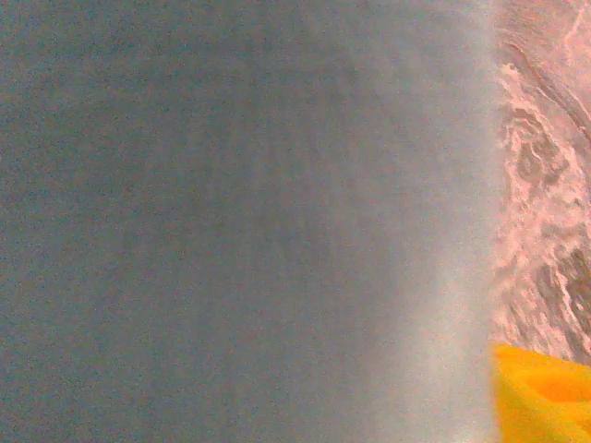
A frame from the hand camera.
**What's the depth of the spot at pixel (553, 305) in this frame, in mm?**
The camera is separated from the spot at pixel (553, 305) by 164 mm.

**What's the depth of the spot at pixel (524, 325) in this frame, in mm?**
The camera is separated from the spot at pixel (524, 325) by 157 mm.

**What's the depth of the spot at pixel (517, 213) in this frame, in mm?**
The camera is separated from the spot at pixel (517, 213) by 160 mm.

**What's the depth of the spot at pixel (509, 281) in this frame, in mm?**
The camera is separated from the spot at pixel (509, 281) by 156 mm.

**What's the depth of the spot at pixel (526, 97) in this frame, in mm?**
The camera is separated from the spot at pixel (526, 97) by 166 mm.

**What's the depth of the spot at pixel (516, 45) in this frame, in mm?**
The camera is separated from the spot at pixel (516, 45) by 166 mm.

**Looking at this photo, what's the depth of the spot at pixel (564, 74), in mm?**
The spot at pixel (564, 74) sits 175 mm from the camera.

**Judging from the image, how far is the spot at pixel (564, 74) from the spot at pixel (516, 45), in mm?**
From the spot at pixel (564, 74) to the spot at pixel (516, 45) it is 32 mm.

